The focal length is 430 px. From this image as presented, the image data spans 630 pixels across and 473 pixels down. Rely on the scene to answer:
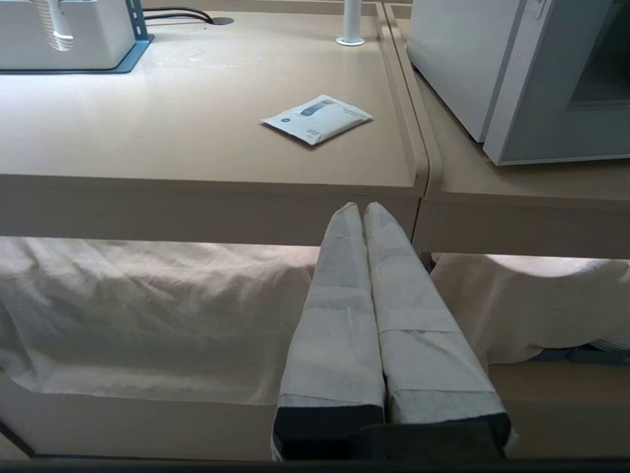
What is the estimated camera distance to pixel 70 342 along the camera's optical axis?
2.767 ft

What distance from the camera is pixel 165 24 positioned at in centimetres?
90.6

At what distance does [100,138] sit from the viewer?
546mm

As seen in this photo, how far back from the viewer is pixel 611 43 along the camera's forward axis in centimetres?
58.2

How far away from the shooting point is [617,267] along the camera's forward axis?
731 mm

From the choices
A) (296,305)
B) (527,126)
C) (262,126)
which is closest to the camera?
(527,126)

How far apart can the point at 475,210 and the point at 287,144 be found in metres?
0.24

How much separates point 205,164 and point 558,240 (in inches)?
17.21

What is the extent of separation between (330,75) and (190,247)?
0.41m

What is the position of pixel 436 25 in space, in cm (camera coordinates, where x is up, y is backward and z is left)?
(30.7, -62.2, -17.6)

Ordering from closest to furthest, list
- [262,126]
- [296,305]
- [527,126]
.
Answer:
[527,126] → [262,126] → [296,305]

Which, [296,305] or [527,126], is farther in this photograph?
[296,305]

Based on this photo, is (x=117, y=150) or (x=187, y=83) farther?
(x=187, y=83)

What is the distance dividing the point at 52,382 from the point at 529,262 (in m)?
0.92

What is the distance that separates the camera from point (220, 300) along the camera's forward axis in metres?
0.78

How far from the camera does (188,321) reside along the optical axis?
0.80 meters

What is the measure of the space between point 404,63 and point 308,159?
298mm

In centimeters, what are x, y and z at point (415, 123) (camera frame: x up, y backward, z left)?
(14.4, -54.1, -12.7)

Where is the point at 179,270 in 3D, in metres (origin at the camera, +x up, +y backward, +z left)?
(-0.062, -0.800, 0.253)

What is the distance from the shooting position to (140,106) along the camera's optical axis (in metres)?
0.61

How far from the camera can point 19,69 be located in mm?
704

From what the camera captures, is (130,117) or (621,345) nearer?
(130,117)

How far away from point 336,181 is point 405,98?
0.677 feet
